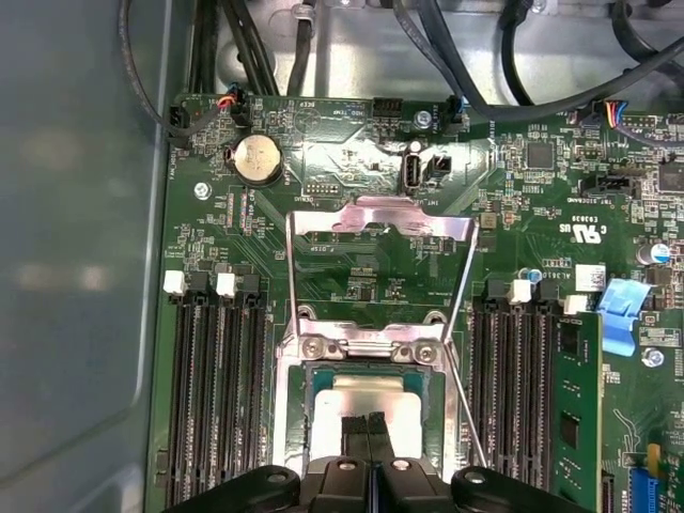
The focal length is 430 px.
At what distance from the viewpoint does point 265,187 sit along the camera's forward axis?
0.184 m

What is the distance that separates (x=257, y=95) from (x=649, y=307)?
19.2cm

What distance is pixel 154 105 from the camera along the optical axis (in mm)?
173

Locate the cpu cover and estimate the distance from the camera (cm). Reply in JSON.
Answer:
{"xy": [382, 217], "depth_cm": 17.3}

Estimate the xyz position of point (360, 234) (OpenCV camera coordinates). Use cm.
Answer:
(0.9, -1.1, 17.7)

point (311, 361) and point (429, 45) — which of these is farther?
point (311, 361)

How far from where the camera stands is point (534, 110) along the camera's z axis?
0.176 m

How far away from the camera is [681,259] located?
181mm

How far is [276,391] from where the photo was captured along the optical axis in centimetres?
17.6

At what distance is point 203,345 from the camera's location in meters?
0.176

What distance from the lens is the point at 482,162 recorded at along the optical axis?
184 millimetres

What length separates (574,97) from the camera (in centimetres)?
17.7

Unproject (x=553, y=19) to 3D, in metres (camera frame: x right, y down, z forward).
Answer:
(0.103, -0.117, 0.203)

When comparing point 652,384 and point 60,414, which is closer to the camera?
point 60,414

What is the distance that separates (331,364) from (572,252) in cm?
11.3

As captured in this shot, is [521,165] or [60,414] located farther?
[521,165]

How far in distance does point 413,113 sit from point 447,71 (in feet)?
0.140

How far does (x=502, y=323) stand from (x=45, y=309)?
16.0cm
